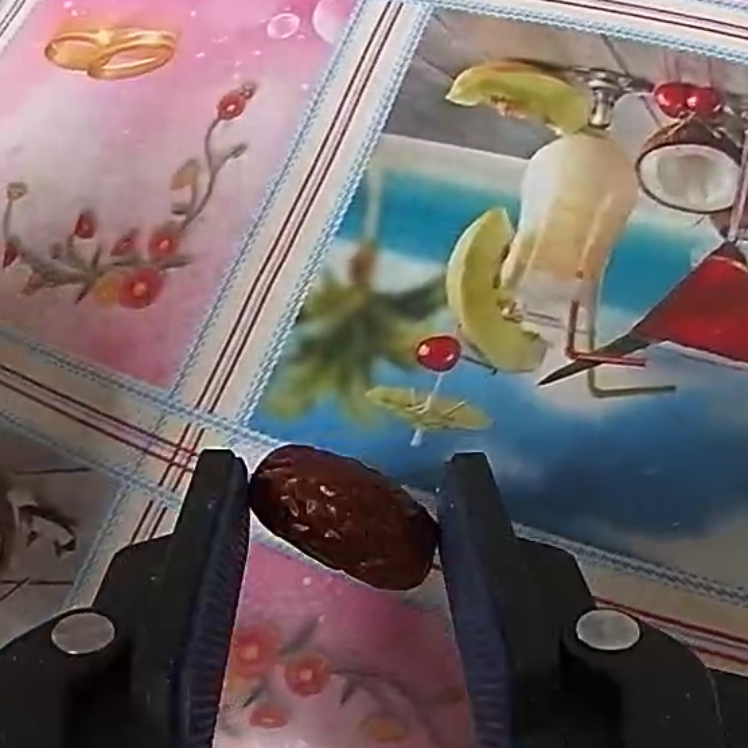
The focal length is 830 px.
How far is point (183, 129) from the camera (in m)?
0.228
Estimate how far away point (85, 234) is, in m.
0.220
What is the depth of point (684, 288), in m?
0.171
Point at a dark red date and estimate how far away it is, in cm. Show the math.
Pixel: (346, 525)
Edge pixels: (321, 563), (369, 467)
Apparent span = √((369 - 321)² + (563 - 467)²) = 107 px
Real span ≈ 1.6 cm
Distance = focal length · real span / apparent span = 830 · 1.6 / 107 = 12.4 cm
